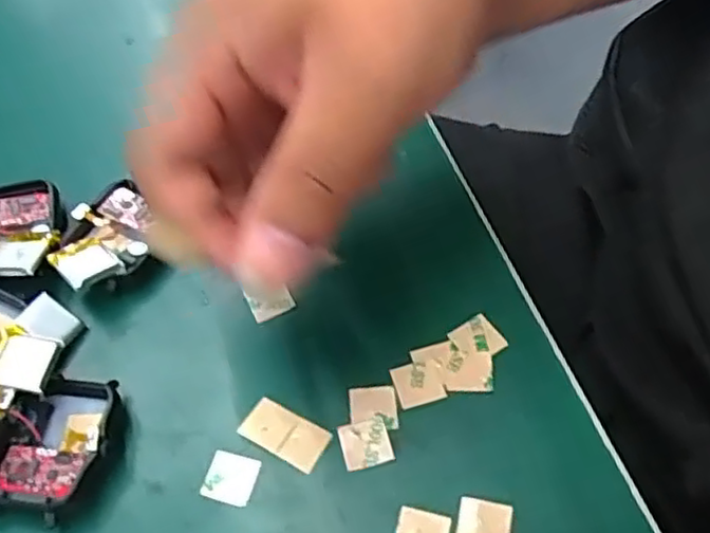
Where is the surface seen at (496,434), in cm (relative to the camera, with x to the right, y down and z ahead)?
(4.5, 5.4, 22.8)

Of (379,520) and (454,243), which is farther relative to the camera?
(454,243)

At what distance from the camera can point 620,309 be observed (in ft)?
1.143

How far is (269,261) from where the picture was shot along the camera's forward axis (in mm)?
182

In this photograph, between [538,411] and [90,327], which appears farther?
[90,327]

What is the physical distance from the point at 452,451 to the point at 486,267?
7.2 centimetres

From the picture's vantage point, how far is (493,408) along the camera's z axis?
0.233m

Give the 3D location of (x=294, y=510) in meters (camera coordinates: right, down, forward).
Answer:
(-0.019, 0.075, 0.218)

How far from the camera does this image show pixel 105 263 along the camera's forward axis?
261mm

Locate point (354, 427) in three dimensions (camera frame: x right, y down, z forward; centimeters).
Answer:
(0.0, 5.3, 23.2)

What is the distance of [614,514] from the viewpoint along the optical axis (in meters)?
0.210

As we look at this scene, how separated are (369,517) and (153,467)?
0.236ft

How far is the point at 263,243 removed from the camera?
0.184 metres

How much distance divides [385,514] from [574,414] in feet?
0.225

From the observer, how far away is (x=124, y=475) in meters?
0.229

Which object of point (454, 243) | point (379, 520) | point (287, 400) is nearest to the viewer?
point (379, 520)

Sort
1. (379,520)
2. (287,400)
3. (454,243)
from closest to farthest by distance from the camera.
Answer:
1. (379,520)
2. (287,400)
3. (454,243)

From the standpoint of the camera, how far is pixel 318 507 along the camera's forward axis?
218 mm

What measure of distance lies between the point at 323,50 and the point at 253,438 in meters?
0.125

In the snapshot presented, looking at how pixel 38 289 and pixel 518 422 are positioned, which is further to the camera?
pixel 38 289

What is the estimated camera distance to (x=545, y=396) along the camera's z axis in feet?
0.767

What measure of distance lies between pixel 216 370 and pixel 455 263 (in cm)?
9.5

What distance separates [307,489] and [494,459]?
5.9 centimetres
